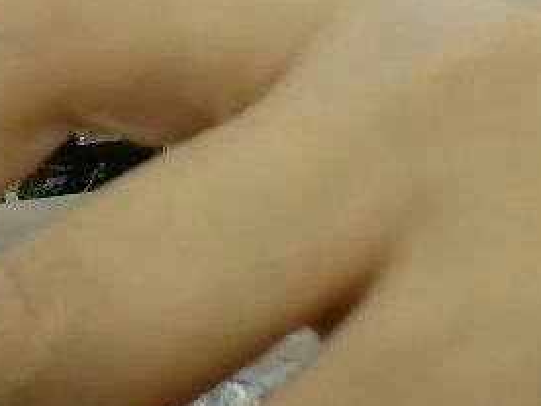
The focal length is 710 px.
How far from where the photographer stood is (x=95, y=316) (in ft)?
0.21

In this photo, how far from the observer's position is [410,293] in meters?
0.07

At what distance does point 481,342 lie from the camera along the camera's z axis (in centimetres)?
6.4

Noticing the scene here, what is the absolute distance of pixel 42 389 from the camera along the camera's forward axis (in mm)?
61

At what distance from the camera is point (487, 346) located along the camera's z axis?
64 mm

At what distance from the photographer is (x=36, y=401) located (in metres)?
0.06

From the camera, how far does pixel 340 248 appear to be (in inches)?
2.67

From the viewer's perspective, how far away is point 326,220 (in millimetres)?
68
